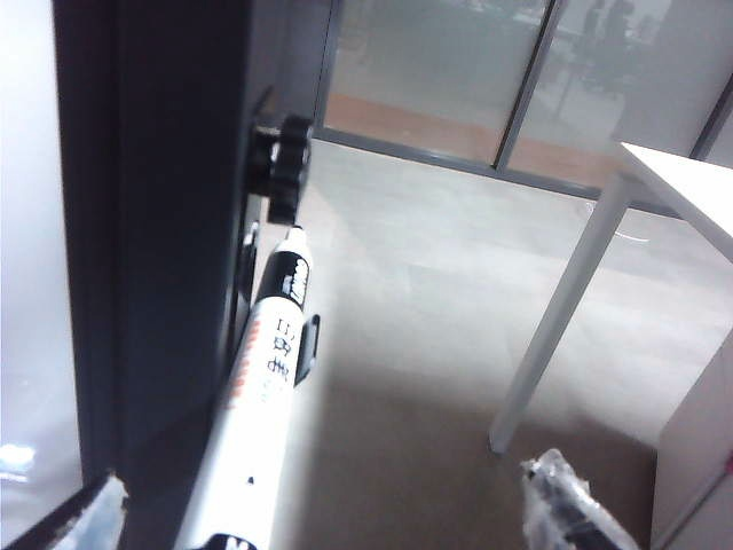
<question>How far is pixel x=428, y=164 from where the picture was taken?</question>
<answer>About 2.91m.</answer>
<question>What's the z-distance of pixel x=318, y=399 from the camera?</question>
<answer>About 1.30m.</answer>
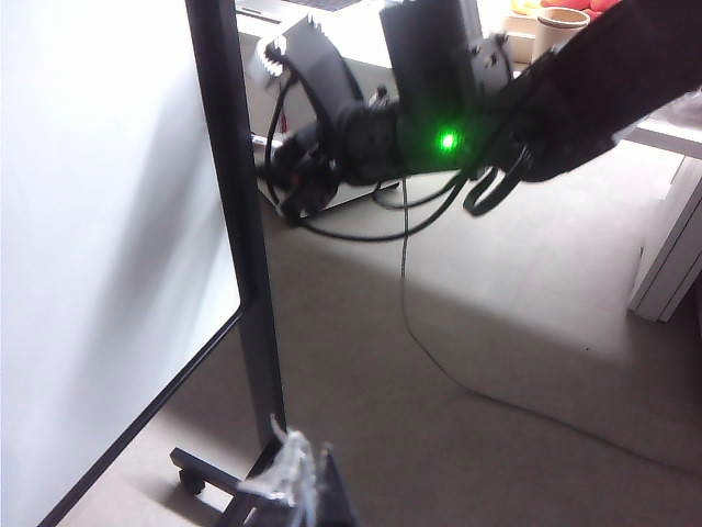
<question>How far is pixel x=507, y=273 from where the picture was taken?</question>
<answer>About 1.57m.</answer>
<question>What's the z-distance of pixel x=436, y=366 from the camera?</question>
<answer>About 1.30m.</answer>
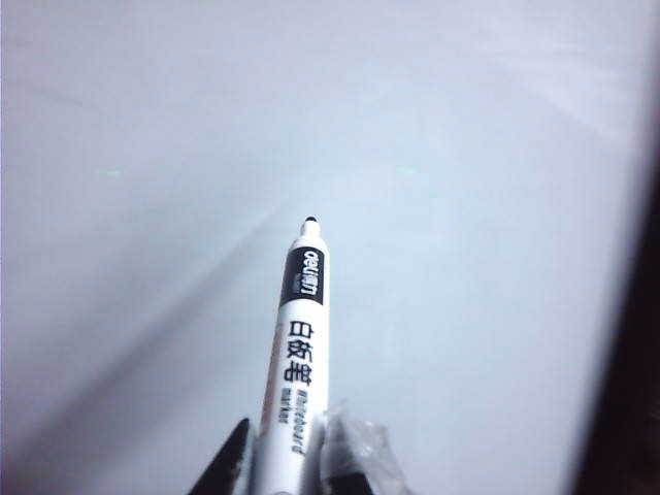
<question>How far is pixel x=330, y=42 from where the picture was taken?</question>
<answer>About 0.24m.</answer>
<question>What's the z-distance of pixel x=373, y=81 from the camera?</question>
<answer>About 0.25m.</answer>
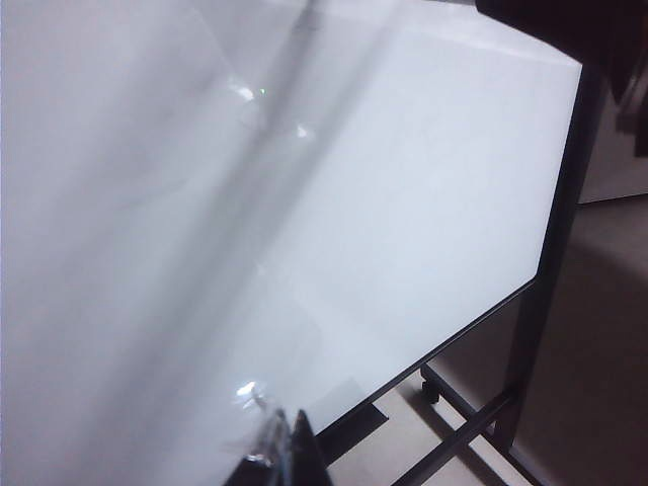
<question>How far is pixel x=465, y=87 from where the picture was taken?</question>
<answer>About 0.38m.</answer>
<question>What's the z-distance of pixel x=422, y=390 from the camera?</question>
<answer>About 1.29m.</answer>
